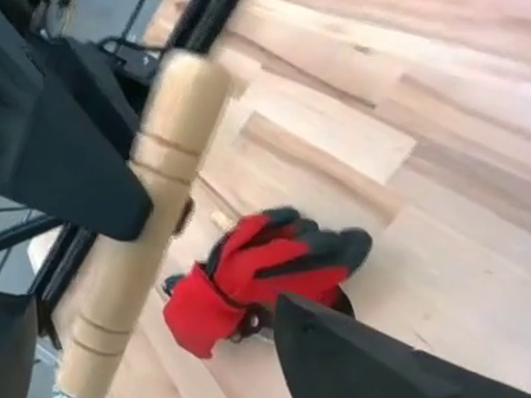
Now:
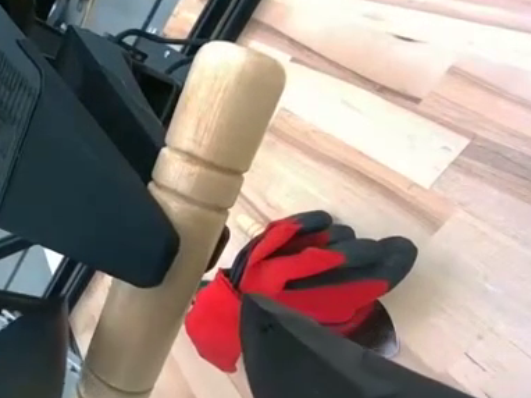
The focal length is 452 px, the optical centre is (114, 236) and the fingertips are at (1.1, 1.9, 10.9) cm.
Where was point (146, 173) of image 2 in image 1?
[125, 152]
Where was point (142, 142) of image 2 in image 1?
[121, 128]
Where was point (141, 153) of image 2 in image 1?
[120, 137]
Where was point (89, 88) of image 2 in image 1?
[80, 89]
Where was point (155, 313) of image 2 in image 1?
[134, 264]
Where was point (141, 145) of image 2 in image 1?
[120, 131]
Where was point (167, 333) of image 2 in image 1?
[145, 281]
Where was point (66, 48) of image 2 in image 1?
[61, 56]
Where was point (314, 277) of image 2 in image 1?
[281, 266]
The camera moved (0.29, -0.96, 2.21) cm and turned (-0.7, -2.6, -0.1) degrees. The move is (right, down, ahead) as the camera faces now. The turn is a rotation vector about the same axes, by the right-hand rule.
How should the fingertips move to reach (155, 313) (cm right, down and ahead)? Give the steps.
Same point in image 1: (134, 264)
Lens distortion: small
Corrected for the turn = (134, 264) rotated by (0.7, 2.6, 0.1) degrees = (155, 259)
Parallax in y = 259 - 313 = -54 px
Pixels from centre = 259 - 236 = 23 px
Depth = (focal length * move down - pixels from centre * move ahead) / parallax = (452 * (-0.96) - 23 * 2.21) / (-54) = (-433.92 - 50.83) / (-54) = -484.75 / (-54) = 9.0 cm
Right of the camera = (x - centre x) * depth / focal length = (155 - 114) * 9.0 / 452 = 0.8 cm
Down from the camera = (y - centre y) * depth / focal length = (313 - 236) * 9.0 / 452 = 1.5 cm
From the fingertips = (right, down, depth) - fingertips = (0.8, 1.5, 9.0) - (1.1, 1.9, 10.9) = (-0.3, -0.4, -1.9) cm
If I closed now, would that point be between the fingertips? yes
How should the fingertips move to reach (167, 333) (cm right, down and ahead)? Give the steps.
Same point in image 1: (145, 281)
Lens distortion: small
Corrected for the turn = (145, 281) rotated by (0.7, 2.6, 0.1) degrees = (166, 276)
Parallax in y = 276 - 333 = -57 px
Pixels from centre = 276 - 236 = 40 px
Depth = (focal length * move down - pixels from centre * move ahead) / parallax = (452 * (-0.96) - 40 * 2.21) / (-57) = (-433.92 - 88.4) / (-57) = -522.32 / (-57) = 9.2 cm
Right of the camera = (x - centre x) * depth / focal length = (167 - 114) * 9.2 / 452 = 1.1 cm
Down from the camera = (y - centre y) * depth / focal length = (333 - 236) * 9.2 / 452 = 2.0 cm
From the fingertips = (right, down, depth) - fingertips = (1.1, 2.0, 9.2) - (1.1, 1.9, 10.9) = (0.0, 0.1, -1.7) cm
If I closed now, would that point be between the fingertips? yes
